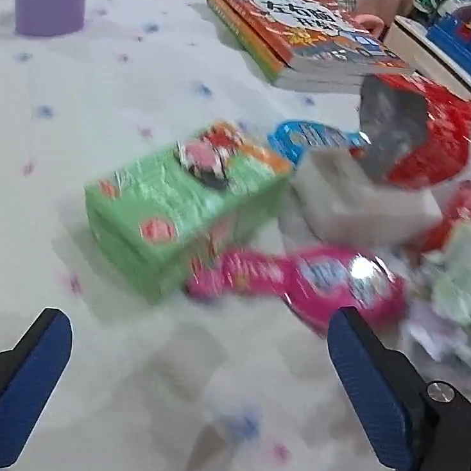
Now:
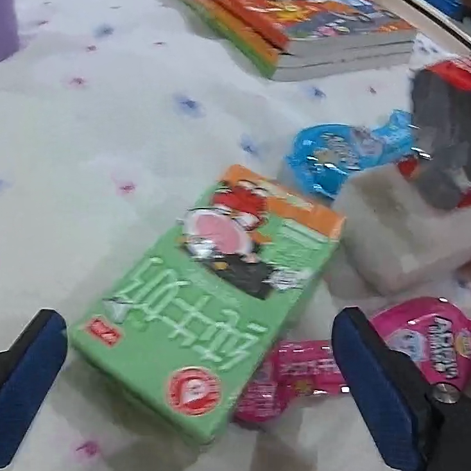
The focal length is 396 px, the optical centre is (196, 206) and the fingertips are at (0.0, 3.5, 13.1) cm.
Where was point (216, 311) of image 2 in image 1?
[188, 195]
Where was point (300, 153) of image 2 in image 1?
[279, 134]
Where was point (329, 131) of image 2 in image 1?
[307, 125]
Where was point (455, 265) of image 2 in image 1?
[393, 239]
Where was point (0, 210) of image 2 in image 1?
[50, 130]
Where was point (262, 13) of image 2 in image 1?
[278, 34]
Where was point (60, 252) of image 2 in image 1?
[88, 161]
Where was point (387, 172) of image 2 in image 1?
[340, 151]
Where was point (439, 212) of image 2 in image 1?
[375, 184]
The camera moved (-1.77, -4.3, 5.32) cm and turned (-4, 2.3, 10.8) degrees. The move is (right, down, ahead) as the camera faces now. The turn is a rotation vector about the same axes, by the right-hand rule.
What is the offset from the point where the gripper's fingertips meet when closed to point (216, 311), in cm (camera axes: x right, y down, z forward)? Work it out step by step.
In image 1: (188, 195)
Lens distortion: small
Corrected for the turn = (188, 195) rotated by (4, -2.3, -10.8) degrees = (168, 171)
Parallax in y = 171 - 311 = -140 px
Pixels from centre = 171 - 206 = -35 px
Depth = (focal length * move down - pixels from centre * move ahead) / parallax = (396 * (-4.3) - (-35) * 5.32) / (-140) = (-1702.8 - (-186.2)) / (-140) = -1516.6 / (-140) = 10.8 cm
Right of the camera = (x - centre x) * depth / focal length = (216 - 196) * 10.8 / 396 = 0.5 cm
Down from the camera = (y - centre y) * depth / focal length = (311 - 206) * 10.8 / 396 = 2.9 cm
Offset = (right, down, depth) - fingertips = (0.5, 2.9, 10.8) - (0.0, 3.5, 13.1) = (0.5, -0.6, -2.3) cm
Is that point where the fingertips would close? maybe
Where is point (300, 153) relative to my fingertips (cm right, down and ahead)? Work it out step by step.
In image 1: (279, 134)
Lens distortion: small
Corrected for the turn = (279, 134) rotated by (4, -2.3, -10.8) degrees = (246, 93)
Parallax in y = 93 - 153 = -60 px
Pixels from centre = 93 - 206 = -113 px
Depth = (focal length * move down - pixels from centre * move ahead) / parallax = (396 * (-4.3) - (-113) * 5.32) / (-60) = (-1702.8 - (-601.16)) / (-60) = -1101.64 / (-60) = 18.4 cm
Right of the camera: about 5.0 cm
Down from the camera: about -2.5 cm
Offset = (right, down, depth) - fingertips = (5.0, -2.5, 18.4) - (0.0, 3.5, 13.1) = (5.0, -6.0, 5.3) cm
Is that point where the fingertips would close? no
